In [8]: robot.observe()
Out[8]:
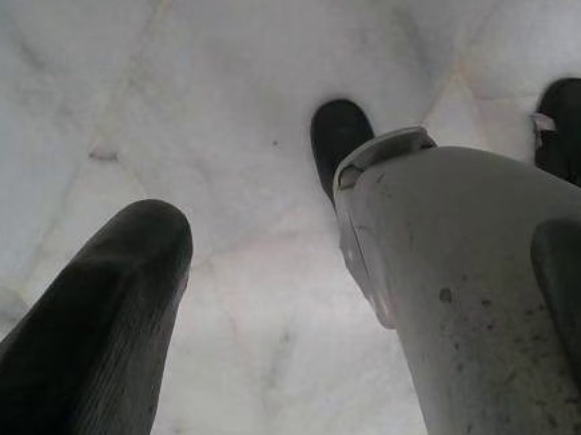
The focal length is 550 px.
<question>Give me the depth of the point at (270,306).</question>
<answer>About 626 mm from the camera.</answer>
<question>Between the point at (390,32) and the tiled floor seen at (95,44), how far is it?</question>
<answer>It's about 307 mm.</answer>
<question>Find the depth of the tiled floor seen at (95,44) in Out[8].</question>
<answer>Approximately 575 mm.</answer>
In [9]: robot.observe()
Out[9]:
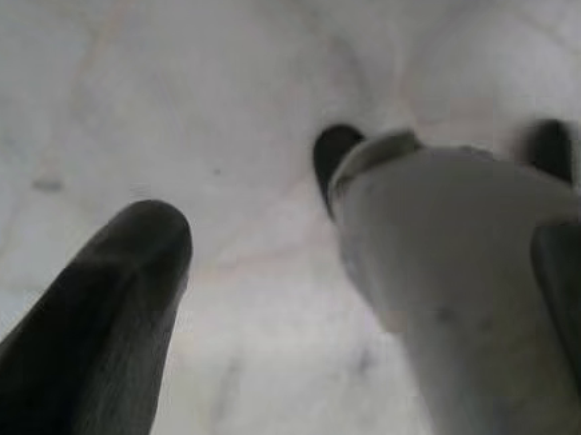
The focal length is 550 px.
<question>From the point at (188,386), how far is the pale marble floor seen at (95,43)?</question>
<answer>Around 390 mm, point to point.</answer>
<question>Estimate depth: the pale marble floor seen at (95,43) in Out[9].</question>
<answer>It's roughly 584 mm from the lens.</answer>
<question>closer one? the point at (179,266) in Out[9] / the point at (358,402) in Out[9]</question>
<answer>Should be the point at (179,266) in Out[9].</answer>
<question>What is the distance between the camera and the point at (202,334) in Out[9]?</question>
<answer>Close to 619 mm.</answer>
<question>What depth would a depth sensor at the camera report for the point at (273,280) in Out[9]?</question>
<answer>Its depth is about 604 mm.</answer>
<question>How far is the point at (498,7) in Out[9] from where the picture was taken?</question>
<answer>Looks like 559 mm.</answer>
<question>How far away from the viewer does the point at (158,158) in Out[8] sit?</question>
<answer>The point at (158,158) in Out[8] sits about 592 mm away.</answer>
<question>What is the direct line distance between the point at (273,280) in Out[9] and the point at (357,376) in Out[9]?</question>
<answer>Close to 148 mm.</answer>
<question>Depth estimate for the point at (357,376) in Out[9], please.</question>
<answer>Estimated at 622 mm.</answer>
